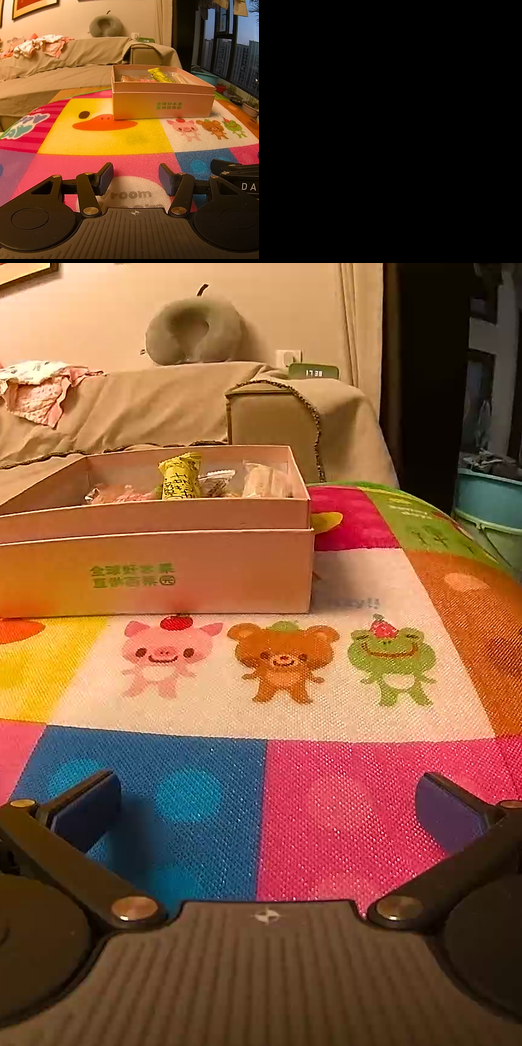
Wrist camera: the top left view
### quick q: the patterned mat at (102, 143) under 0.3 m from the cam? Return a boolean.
true

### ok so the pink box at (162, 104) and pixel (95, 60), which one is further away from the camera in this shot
pixel (95, 60)

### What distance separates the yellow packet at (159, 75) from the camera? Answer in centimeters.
around 32.3 cm

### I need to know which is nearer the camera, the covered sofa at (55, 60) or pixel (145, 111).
pixel (145, 111)

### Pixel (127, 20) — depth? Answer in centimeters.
around 126.8 cm

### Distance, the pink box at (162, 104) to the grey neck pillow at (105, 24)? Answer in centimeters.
around 145.5 cm

